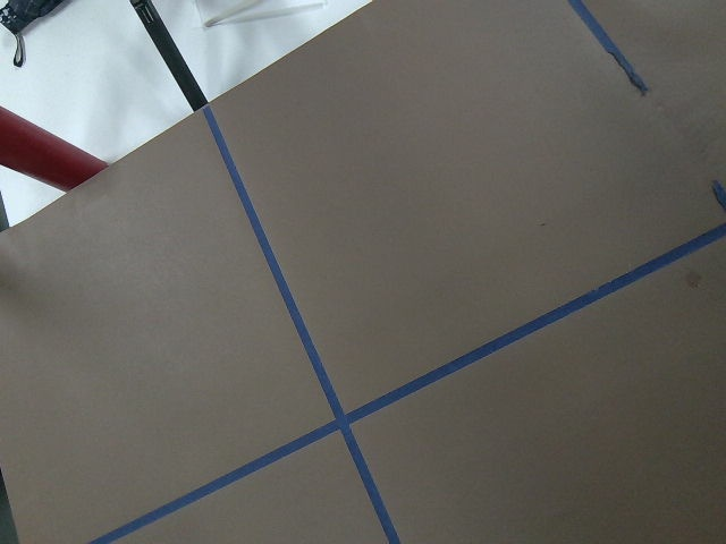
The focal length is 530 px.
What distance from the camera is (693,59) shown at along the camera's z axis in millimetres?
494

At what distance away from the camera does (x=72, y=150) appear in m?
0.71

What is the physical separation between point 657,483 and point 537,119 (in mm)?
347

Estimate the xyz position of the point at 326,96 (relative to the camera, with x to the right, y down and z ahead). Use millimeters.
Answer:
(-42, -200, 591)

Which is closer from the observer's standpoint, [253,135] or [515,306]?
[515,306]

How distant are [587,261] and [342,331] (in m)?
0.24

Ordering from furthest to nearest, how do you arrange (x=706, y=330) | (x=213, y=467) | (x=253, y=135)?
(x=253, y=135) → (x=213, y=467) → (x=706, y=330)

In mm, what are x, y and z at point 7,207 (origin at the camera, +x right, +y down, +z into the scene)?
(-551, -104, 814)

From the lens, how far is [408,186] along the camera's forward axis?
21.48 inches

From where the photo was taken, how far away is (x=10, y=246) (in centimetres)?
67.1

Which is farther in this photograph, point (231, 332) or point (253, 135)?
point (253, 135)

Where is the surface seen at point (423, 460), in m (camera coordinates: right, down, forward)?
(0.056, 0.173, 0.492)

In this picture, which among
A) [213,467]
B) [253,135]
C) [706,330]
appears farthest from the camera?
[253,135]

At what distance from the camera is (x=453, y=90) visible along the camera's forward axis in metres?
0.55

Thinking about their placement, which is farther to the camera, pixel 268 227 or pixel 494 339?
pixel 268 227

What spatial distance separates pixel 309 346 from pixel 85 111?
56.4 cm

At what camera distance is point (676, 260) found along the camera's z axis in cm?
46.6

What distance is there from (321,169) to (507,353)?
273mm

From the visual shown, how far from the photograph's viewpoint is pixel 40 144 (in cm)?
65.5

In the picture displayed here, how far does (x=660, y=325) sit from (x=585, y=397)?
0.09 meters

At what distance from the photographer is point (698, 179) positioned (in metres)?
0.47

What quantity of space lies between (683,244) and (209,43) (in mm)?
671

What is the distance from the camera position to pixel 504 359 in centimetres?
48.9
